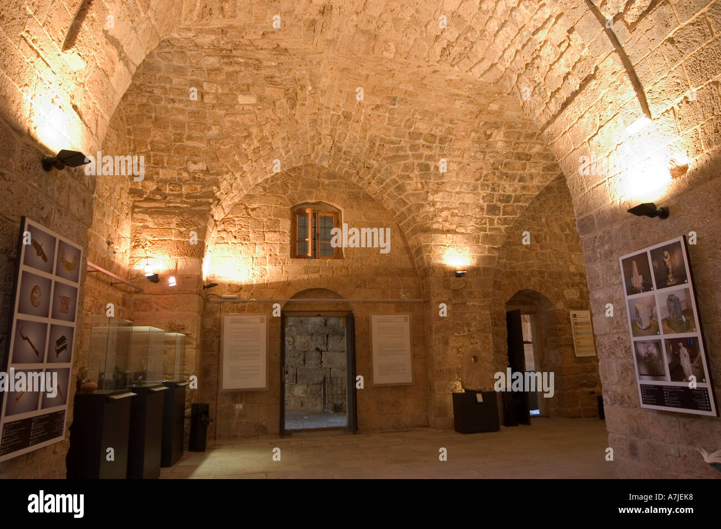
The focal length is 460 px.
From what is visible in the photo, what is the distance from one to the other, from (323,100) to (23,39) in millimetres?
4290

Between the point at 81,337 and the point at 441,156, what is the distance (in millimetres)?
5691

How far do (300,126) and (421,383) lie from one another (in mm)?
4724

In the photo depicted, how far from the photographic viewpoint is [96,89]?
10.1 feet

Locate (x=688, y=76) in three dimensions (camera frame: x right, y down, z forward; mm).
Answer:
(2017, -1158, 2857)

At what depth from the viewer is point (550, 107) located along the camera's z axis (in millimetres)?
3992

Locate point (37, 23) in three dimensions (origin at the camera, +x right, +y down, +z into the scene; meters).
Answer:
(-1.70, -1.27, 2.45)

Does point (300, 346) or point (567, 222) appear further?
point (300, 346)

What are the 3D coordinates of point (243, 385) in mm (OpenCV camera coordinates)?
(-1825, 1894, 7266)

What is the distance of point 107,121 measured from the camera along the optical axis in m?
3.32

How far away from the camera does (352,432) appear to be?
25.0ft

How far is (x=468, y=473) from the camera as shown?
468cm

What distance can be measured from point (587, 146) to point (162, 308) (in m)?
5.62

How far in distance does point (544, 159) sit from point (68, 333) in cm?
703

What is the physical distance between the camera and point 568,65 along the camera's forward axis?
144 inches

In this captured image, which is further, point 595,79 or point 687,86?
point 595,79

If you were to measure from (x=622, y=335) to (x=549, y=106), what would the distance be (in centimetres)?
199

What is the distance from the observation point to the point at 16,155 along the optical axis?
91.9 inches

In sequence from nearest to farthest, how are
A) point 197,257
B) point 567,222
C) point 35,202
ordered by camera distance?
1. point 35,202
2. point 197,257
3. point 567,222

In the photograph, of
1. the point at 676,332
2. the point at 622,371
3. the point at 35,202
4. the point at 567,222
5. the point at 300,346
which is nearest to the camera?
the point at 35,202

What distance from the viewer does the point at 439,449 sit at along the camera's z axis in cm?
595

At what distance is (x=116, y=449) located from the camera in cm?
368

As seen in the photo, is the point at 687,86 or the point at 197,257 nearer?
the point at 687,86
